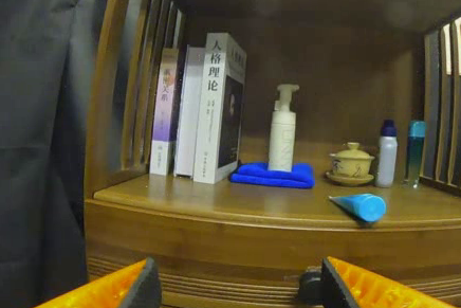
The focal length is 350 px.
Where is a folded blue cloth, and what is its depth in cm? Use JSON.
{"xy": [273, 176], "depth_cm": 54.8}
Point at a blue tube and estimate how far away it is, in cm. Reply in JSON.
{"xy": [362, 205], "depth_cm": 34.4}
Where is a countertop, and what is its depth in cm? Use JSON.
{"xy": [241, 201], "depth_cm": 42.3}
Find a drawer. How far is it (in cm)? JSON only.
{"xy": [283, 253], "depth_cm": 33.8}
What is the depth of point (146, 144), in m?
0.55
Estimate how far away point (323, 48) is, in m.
0.72
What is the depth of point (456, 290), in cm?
31.3
